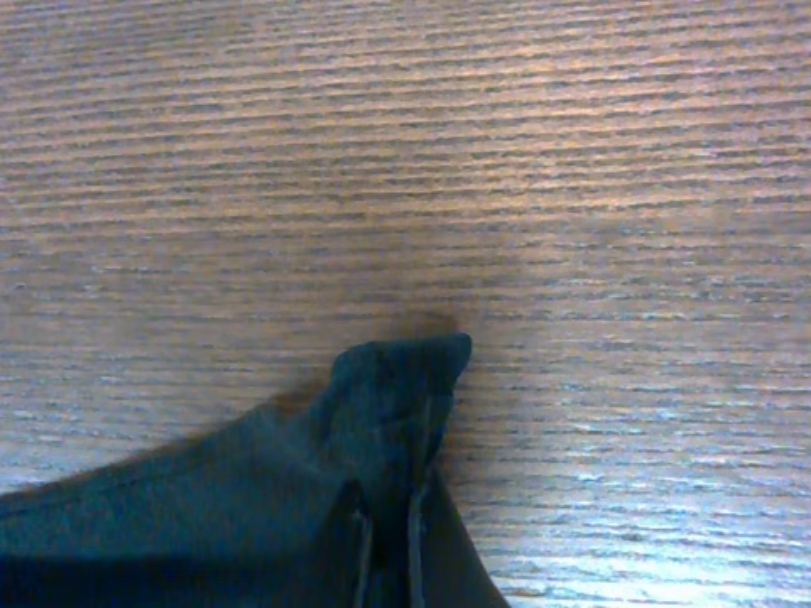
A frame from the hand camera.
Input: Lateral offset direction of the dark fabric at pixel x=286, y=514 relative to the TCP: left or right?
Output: left
